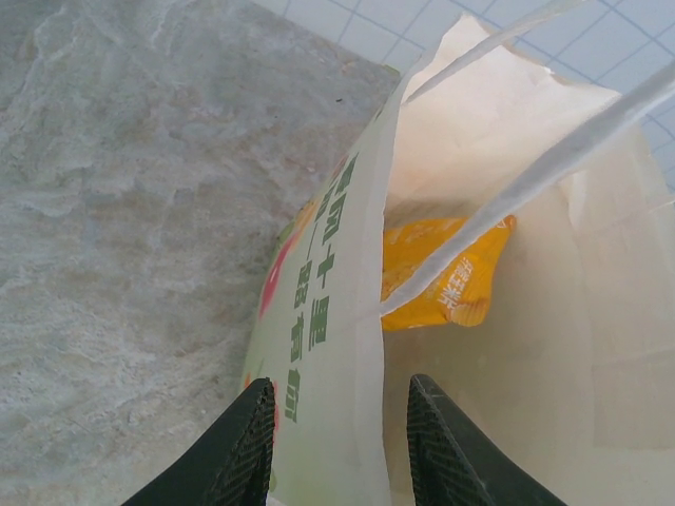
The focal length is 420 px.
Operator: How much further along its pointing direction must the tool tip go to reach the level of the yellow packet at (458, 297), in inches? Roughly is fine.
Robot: 4in
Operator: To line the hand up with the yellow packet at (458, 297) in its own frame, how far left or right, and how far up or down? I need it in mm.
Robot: right 57mm and down 36mm
